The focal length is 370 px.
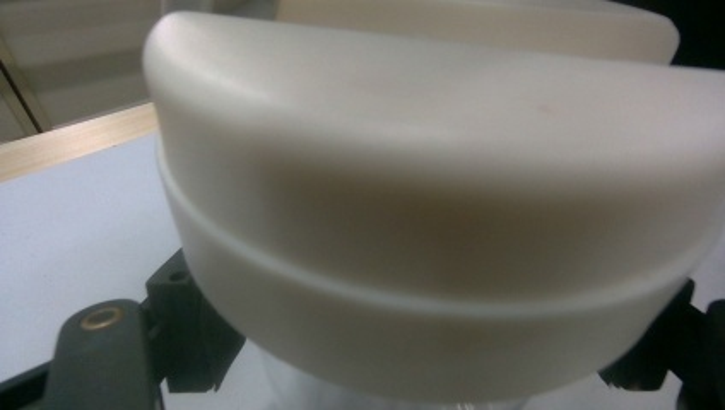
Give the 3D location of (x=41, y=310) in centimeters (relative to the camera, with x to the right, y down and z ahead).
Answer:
(-12.6, 4.1, 14.5)

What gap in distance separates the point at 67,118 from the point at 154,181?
1232 mm

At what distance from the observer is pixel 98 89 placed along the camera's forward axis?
1.151 metres

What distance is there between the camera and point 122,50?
45.22 inches

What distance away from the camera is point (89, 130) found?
301 millimetres

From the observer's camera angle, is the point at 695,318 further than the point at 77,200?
No

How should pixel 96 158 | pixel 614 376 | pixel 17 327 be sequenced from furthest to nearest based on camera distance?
pixel 96 158
pixel 17 327
pixel 614 376

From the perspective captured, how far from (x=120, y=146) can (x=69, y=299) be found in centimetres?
12.7

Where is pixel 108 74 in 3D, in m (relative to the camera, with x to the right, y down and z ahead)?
(-0.796, -0.411, 1.152)

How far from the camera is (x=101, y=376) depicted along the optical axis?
0.052 meters

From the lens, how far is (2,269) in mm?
159

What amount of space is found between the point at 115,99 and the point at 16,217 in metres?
1.245

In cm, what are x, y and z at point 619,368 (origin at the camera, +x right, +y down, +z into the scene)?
(5.7, 3.6, 8.1)

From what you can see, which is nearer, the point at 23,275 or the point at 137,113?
the point at 23,275

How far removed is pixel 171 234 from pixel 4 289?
2.53 inches

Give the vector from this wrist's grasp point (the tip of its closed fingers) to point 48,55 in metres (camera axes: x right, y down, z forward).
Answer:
(-0.890, -0.428, 0.920)

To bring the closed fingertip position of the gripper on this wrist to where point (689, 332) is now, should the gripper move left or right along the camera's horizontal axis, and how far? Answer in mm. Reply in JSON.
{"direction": "right", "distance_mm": 55}

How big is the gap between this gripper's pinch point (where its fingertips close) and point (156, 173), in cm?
17.0

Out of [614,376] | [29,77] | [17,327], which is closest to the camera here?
[614,376]

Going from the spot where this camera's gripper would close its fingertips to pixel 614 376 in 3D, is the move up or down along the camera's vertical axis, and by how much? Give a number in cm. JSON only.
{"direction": "down", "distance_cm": 3.1}

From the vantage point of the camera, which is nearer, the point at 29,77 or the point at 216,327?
the point at 216,327

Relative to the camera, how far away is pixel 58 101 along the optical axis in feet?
3.595

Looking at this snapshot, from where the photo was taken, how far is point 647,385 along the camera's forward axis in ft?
0.263

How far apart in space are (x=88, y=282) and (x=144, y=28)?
4.268 feet

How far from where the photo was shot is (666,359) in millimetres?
77

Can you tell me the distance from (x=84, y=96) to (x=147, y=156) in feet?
3.924

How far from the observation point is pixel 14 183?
0.205 meters
